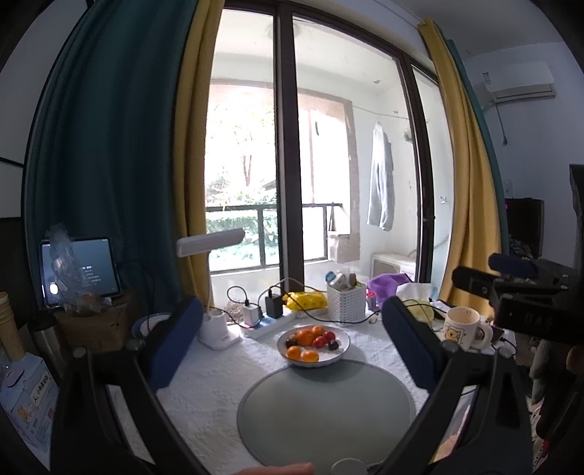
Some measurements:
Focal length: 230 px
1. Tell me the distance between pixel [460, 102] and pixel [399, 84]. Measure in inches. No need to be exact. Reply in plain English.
A straight line from pixel [460, 102] to pixel [399, 84] would be 16 inches long.
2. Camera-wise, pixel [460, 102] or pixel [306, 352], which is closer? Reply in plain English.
In the comparison between pixel [460, 102] and pixel [306, 352], the closer to the camera is pixel [306, 352].
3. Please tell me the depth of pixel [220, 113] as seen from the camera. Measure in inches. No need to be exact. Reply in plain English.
In this image, the depth of pixel [220, 113] is roughly 27 inches.
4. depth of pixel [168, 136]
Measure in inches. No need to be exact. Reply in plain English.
Pixel [168, 136] is at a depth of 18 inches.
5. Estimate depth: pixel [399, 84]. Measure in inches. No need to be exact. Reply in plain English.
The photo places pixel [399, 84] at a depth of 41 inches.
